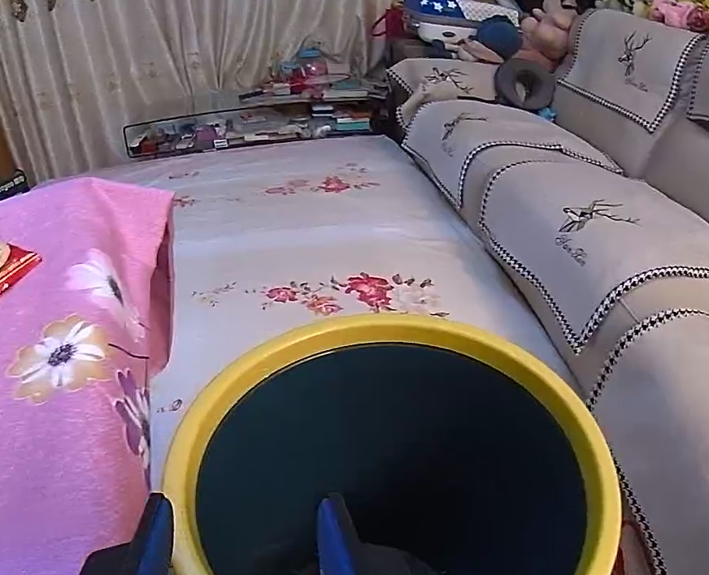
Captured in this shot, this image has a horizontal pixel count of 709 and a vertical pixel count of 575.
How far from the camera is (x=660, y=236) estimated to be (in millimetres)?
892

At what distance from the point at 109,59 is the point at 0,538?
111.59 inches

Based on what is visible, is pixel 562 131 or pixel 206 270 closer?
pixel 206 270

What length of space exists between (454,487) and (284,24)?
104.70 inches

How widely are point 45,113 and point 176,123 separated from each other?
2.612ft

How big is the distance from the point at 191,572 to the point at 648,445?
2.336ft

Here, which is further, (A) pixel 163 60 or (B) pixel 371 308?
(A) pixel 163 60

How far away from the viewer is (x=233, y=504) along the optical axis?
0.899 ft

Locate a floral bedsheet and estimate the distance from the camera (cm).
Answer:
(314, 235), 148.3 cm

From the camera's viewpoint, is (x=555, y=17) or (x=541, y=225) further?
(x=555, y=17)

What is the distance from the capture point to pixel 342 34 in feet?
8.220

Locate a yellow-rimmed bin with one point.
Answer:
(411, 335)

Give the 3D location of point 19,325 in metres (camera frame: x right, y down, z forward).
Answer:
(-0.197, 0.016, 0.249)

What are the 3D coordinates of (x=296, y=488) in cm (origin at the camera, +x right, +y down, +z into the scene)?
(-4.0, 14.7, 34.4)

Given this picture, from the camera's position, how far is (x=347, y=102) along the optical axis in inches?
94.84

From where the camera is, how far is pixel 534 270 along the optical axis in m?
1.067

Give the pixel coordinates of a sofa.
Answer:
(694, 302)

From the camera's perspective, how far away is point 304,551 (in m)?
0.381

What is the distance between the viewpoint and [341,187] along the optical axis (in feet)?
5.958

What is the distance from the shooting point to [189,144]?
2302 mm
